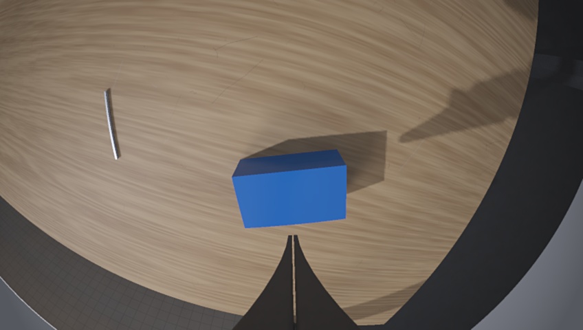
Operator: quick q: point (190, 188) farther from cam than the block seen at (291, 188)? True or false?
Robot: true
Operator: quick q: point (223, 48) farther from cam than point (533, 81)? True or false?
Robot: false
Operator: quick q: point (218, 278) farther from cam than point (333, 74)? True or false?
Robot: true
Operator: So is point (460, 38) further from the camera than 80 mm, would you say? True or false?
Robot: true
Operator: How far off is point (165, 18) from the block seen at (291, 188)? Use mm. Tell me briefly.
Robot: The block seen at (291, 188) and point (165, 18) sit about 184 mm from each other.
